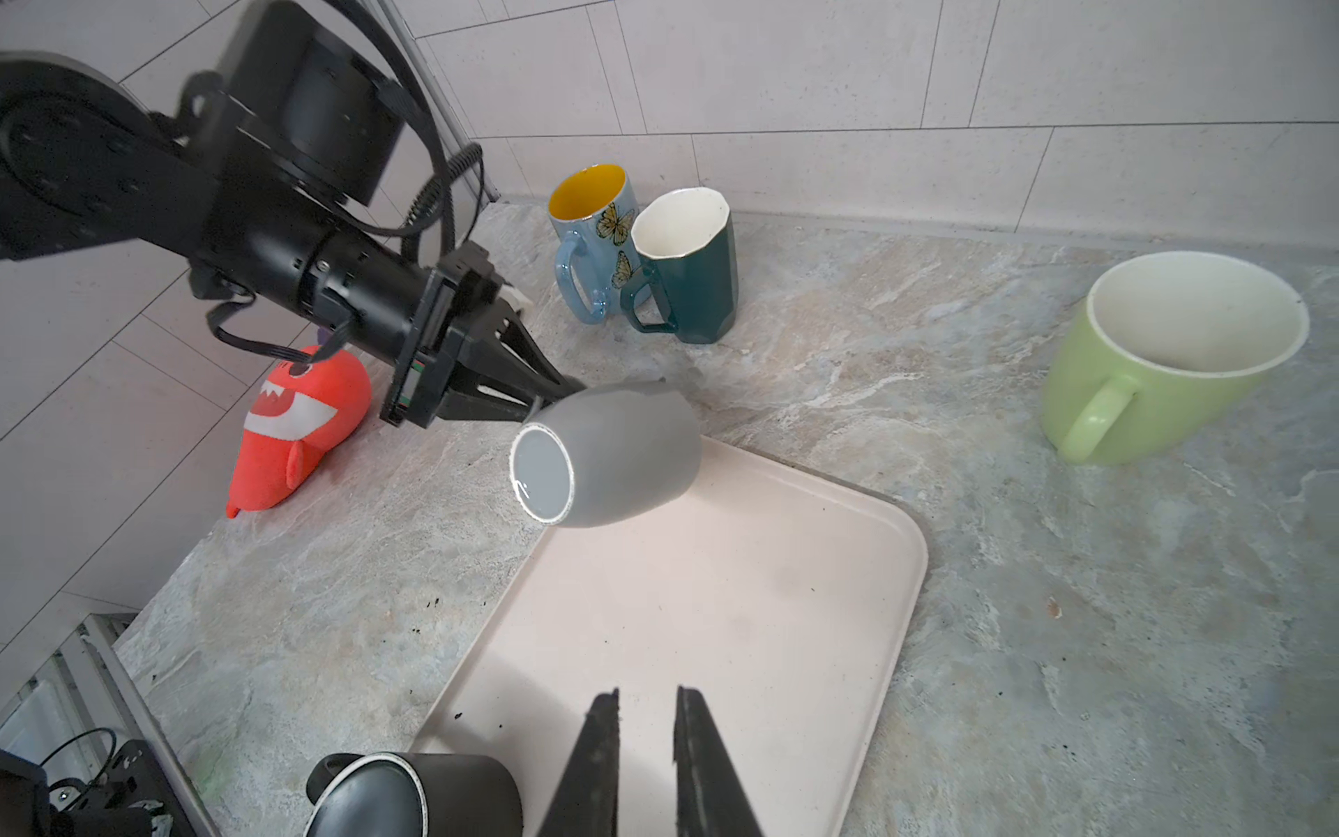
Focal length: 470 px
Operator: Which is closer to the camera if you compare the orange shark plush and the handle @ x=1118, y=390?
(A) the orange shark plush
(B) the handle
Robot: (B)
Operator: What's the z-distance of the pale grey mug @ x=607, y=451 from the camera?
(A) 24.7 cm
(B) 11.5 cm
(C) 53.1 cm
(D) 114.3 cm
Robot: (A)
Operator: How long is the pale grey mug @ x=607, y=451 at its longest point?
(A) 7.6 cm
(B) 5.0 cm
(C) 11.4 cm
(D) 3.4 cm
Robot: (C)
